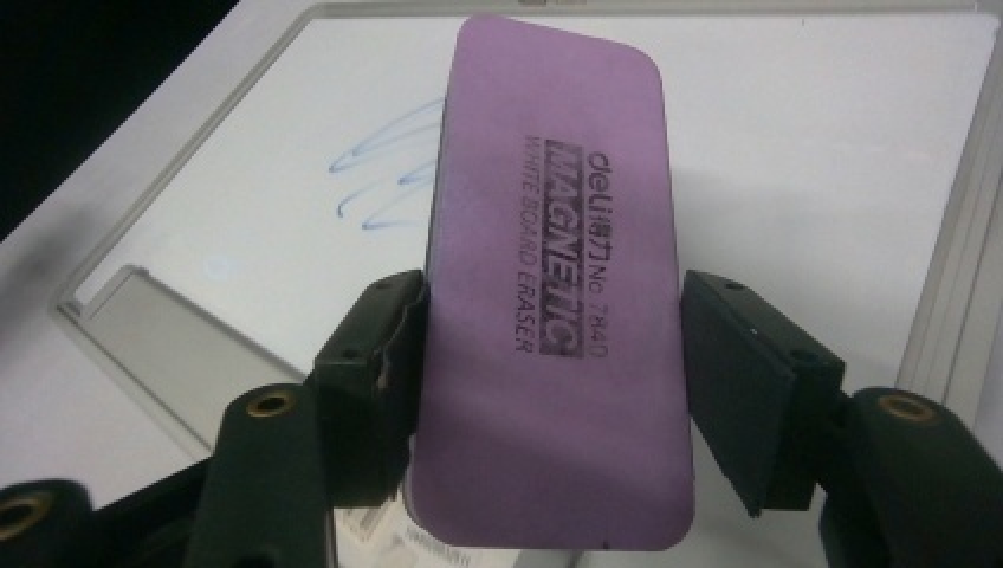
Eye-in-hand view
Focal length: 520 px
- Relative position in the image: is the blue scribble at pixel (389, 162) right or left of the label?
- left
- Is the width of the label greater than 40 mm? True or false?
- false
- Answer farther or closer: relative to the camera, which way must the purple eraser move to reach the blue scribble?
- farther
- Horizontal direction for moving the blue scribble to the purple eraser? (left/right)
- right
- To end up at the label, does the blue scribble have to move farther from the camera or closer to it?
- closer
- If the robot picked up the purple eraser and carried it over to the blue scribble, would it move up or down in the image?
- up
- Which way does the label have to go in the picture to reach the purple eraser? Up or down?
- down
